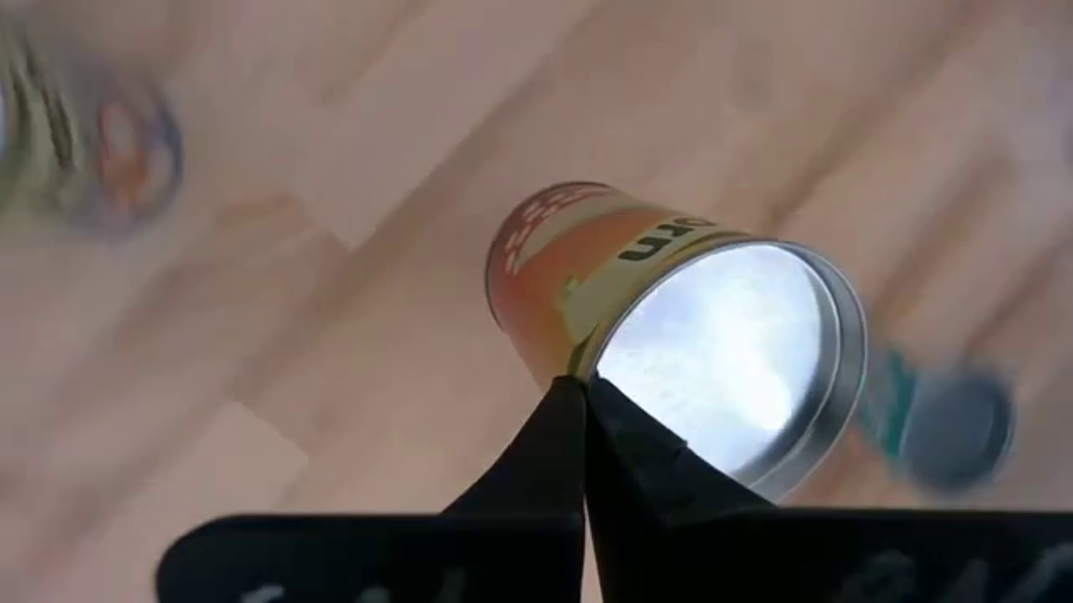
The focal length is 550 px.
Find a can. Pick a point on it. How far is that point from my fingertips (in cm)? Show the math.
Where the fingertips would meet: pixel (587, 398), depth ≈ 10.9 cm
Can: pixel (91, 161), depth ≈ 19.7 cm
Ahead = object depth - fingertip depth = 19.7 - 10.9 = 8.8 cm
Right of the fingertips ≈ -17.2 cm
Down from the fingertips ≈ -7.1 cm
Straight-line distance = √(ahead² + right² + down²) = √(8.8² + (-17.2)² + (-7.1)²) = 20.6 cm
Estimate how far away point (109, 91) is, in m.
0.196
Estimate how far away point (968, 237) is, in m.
0.300
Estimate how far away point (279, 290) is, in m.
0.219
